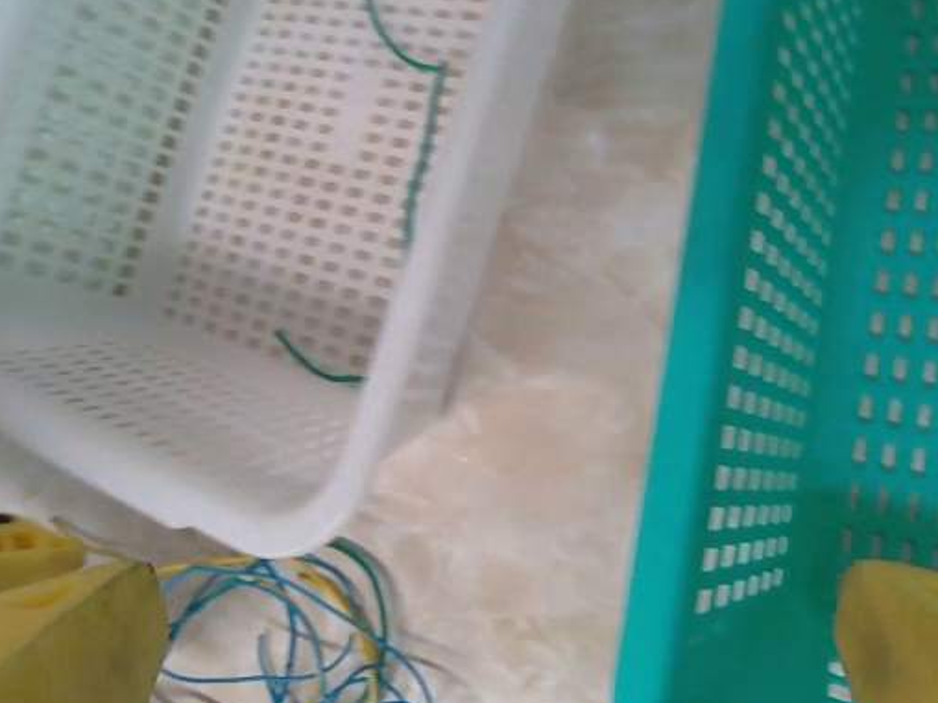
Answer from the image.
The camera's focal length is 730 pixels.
The white basket at [146, 187] is located 36 centimeters from the end effector's fingertips.
To grasp the teal basket at [793, 334], the jaws have to slide right.
The teal basket at [793, 334] lies ahead of the gripper tips, along the gripper axis, by 13 centimeters.
